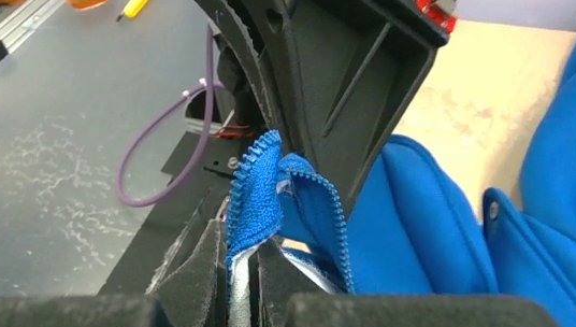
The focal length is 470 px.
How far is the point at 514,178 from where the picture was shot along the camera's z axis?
519 mm

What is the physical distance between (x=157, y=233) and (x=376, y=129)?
36.0cm

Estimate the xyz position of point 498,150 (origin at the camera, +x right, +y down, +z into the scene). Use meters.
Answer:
(0.234, -0.016, 0.544)

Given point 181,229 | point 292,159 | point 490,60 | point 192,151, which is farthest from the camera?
point 490,60

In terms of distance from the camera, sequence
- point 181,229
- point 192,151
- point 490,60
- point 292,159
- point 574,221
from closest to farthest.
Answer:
1. point 292,159
2. point 574,221
3. point 181,229
4. point 192,151
5. point 490,60

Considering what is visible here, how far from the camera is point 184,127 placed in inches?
23.47

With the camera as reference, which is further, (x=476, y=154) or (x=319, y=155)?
(x=476, y=154)

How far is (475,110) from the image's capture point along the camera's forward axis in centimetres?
58.8

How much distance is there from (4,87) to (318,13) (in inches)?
27.03

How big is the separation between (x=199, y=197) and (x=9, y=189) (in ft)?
0.815

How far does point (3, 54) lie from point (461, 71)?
0.727m

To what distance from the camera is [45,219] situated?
1.696ft

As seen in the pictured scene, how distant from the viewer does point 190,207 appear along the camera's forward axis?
517mm

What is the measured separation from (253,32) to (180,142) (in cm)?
42.1

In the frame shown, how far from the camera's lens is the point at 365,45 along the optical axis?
0.607 ft

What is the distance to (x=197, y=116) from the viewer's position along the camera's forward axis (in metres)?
0.603

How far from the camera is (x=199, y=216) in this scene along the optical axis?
50.4cm

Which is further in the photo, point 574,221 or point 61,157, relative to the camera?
point 61,157

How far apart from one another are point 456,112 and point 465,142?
50mm

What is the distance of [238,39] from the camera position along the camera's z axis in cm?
18.4

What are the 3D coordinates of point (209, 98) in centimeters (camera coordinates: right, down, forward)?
(-8.5, -6.9, 48.9)

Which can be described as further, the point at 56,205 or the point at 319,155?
the point at 56,205

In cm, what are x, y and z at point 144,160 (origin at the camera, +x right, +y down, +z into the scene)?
(-17.9, -0.3, 56.6)
